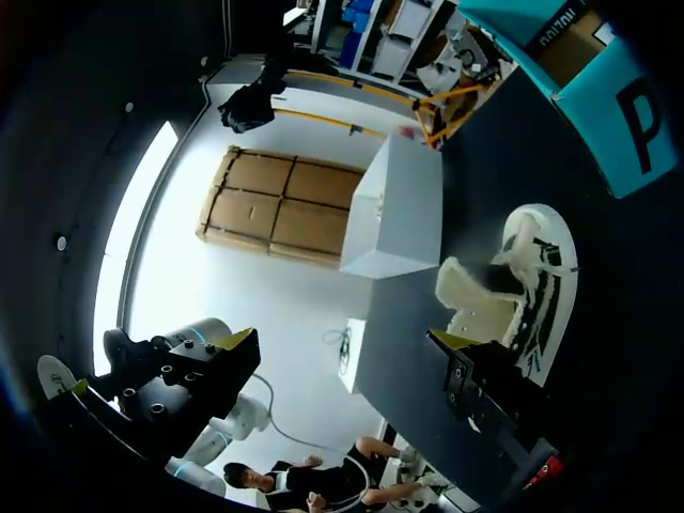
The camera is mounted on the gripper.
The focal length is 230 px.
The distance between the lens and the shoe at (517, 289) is 0.14 m.
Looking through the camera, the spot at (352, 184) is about 1.67 m away.
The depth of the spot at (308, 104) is 1.85 m.
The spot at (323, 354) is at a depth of 1.52 m.
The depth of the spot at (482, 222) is 0.32 m.
